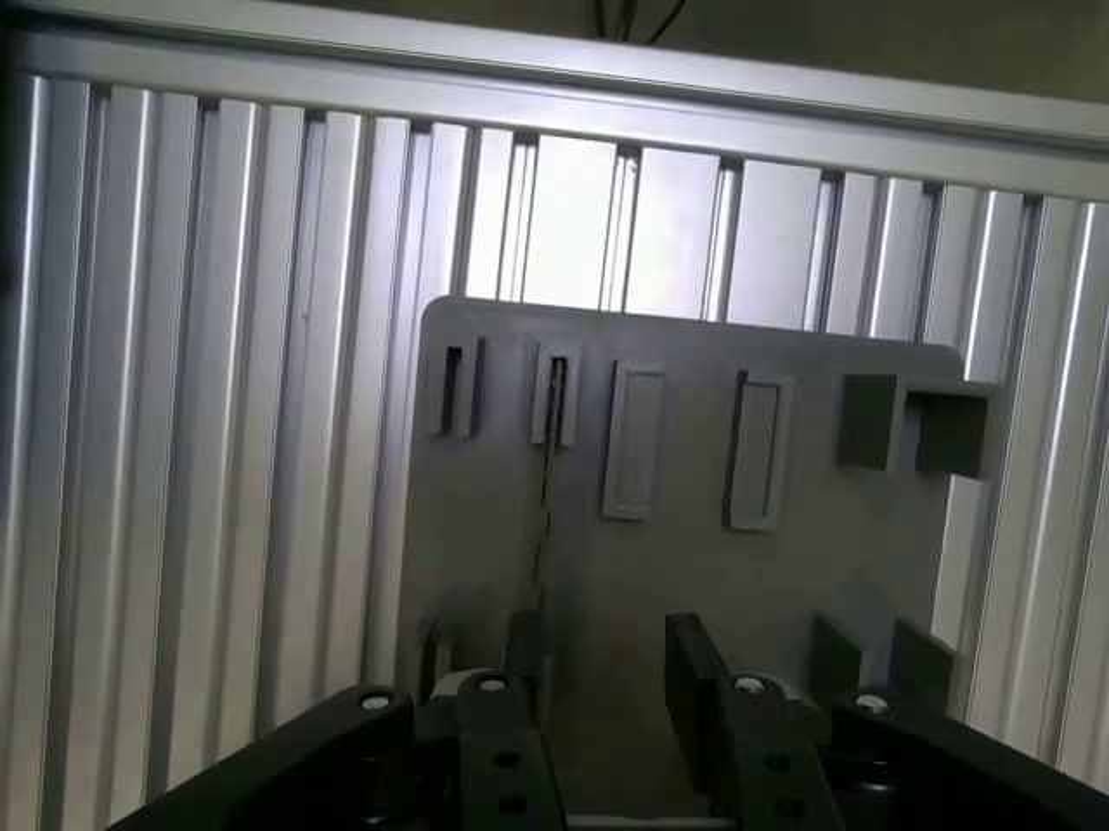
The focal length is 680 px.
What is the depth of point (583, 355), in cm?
25.5
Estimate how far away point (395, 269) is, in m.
0.261
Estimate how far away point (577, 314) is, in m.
0.256
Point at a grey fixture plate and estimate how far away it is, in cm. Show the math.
Location: (683, 515)
Edge pixels: (407, 545), (933, 595)
Span in the image = √((933 - 407)² + (595 - 545)²) = 528 px
Physical span ≈ 20.6 cm
Depth = focal length × physical span / span in the image = 680 × 20.6 / 528 = 26.5 cm
